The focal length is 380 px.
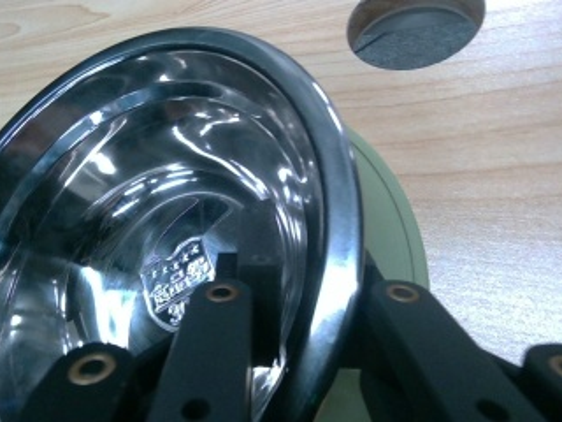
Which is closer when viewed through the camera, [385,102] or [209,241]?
[209,241]

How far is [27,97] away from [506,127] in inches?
9.70

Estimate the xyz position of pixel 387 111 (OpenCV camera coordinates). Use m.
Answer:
(0.038, -0.036, 0.139)

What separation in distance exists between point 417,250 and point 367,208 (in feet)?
0.065

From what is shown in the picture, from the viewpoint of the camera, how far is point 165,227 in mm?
130

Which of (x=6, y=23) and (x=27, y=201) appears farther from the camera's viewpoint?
(x=6, y=23)

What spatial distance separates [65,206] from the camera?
0.135 meters

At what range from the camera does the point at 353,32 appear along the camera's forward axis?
164mm

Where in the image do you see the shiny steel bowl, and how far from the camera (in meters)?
[148,218], 0.134 meters

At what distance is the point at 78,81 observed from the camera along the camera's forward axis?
125mm

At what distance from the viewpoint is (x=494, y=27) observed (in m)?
0.139

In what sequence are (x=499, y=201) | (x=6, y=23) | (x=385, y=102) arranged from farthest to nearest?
(x=6, y=23) > (x=385, y=102) > (x=499, y=201)

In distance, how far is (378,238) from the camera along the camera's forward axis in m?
0.120

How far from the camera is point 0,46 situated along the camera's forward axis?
0.254 meters

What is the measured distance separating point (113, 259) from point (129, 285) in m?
0.014

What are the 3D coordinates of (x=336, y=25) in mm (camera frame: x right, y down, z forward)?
(23, -78, 162)

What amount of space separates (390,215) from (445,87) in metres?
0.052

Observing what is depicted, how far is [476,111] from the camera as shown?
0.424ft
